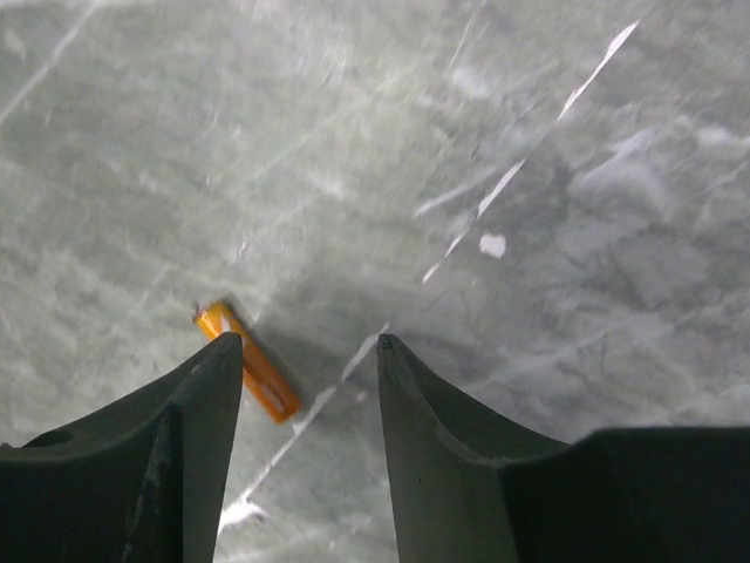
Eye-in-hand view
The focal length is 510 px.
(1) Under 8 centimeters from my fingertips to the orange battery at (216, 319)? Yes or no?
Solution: yes
